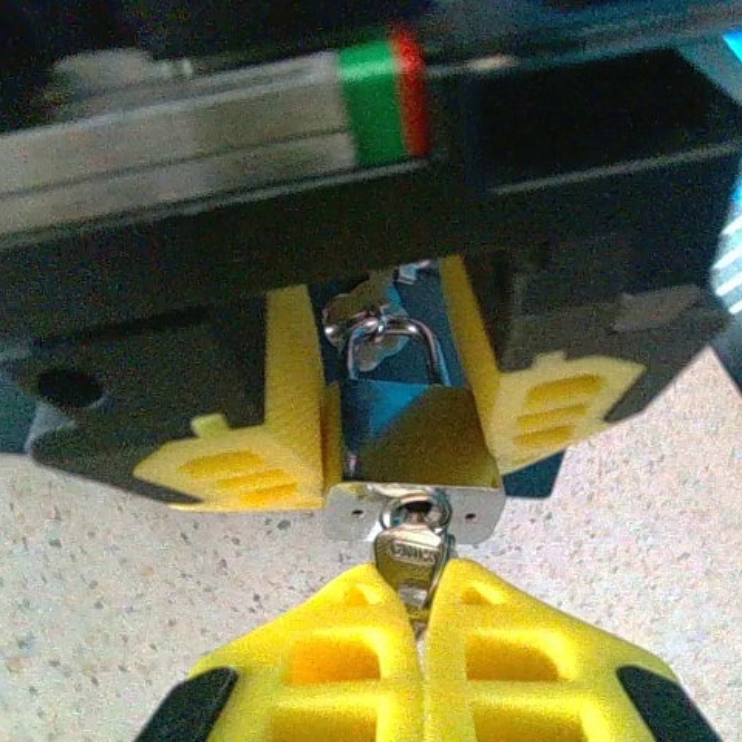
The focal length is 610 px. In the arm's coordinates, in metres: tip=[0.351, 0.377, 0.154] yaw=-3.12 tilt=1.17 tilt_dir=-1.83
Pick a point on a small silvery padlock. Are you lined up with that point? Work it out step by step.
Small silvery padlock: pixel (413, 449)
Where the gripper would land if it went straight down: (183, 707)
Offset right in the image ~ -0.006 m, ignoring height (the point only appears right of the landing spot because of the viewpoint)
Offset up in the image ~ 0.023 m
Image right, in the arm's axes = (cos(yaw), sin(yaw)) = (cos(-3.12), sin(-3.12)) = (-1.000, -0.022)
Image up, in the arm's axes = (-sin(yaw), cos(yaw)) = (0.022, -1.000)
Move = offset right * image right + offset up * image up = -0.006 * (-1.000, -0.022) + 0.023 * (0.022, -1.000) = (0.007, -0.023) m
Goal = tip + move = (0.351, 0.377) + (0.007, -0.023) = (0.358, 0.354) m
Length of the move = sqrt(0.007**2 + (-0.023)**2) = 0.024 m
Lined up (within 0.02 m)? 0.024 >= 0.02, so no
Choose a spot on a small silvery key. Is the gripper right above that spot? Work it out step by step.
Small silvery key: pixel (416, 554)
Where the gripper would land if it went straight down: (183, 707)
Offset right in the image ~ 0.000 m
Offset up in the image ~ 0.009 m
Image right, in the arm's axes = (cos(yaw), sin(yaw)) = (cos(-3.12), sin(-3.12)) = (-1.000, -0.022)
Image up, in the arm's axes = (-sin(yaw), cos(yaw)) = (0.022, -1.000)
Move = offset right * image right + offset up * image up = 0.000 * (-1.000, -0.022) + 0.009 * (0.022, -1.000) = (0.000, -0.009) m
Goal = tip + move = (0.351, 0.377) + (0.000, -0.009) = (0.351, 0.368) m
Length of the move = sqrt(0.000**2 + (-0.009)**2) = 0.009 m
Lined up (within 0.02 m)? 0.009 < 0.02, so yes
